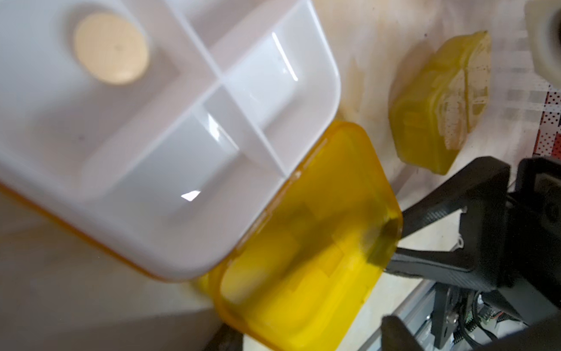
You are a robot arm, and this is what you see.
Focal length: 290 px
Q1. Measure how much further back point (529,148) is relative to point (480,56). Tell me briefly.
A1. Something like 259 mm.

Q2. Which would the camera see as farther away: point (290,8) or point (453,272)? Answer in a sentence.
A2. That would be point (453,272).

Q3. Camera distance of point (516,291)? Tell me briefly.
A3. Roughly 140 mm from the viewpoint.

Q4. I'm wondering how far point (480,56) is from point (560,7). Tell me briefly.
A4. Somewhere around 45 mm.

Q5. Point (560,7) — depth? Tell me briefly.
A5. Depth: 76 mm.

Q6. Depth to point (502,256), please. Answer in a sentence.
A6. I'd say 146 mm.

